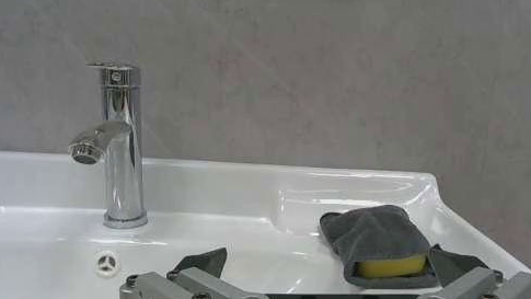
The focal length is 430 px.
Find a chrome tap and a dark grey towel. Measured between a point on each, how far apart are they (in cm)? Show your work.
Chrome tap: pixel (114, 139), depth: about 44.8 cm
Dark grey towel: pixel (377, 232), depth: about 44.2 cm
Gap across the image: about 29.2 cm
Depth gap = 44.8 - 44.2 = 0.6 cm
Total distance = sqrt(gap across the image^2 + depth gap^2) = sqrt(29.2^2 + 0.6^2) = 29.2 cm
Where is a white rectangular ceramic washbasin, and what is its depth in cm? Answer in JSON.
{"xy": [42, 262], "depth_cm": 46.8}
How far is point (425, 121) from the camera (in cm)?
60.6
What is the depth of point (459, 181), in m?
0.628
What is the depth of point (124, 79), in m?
0.471
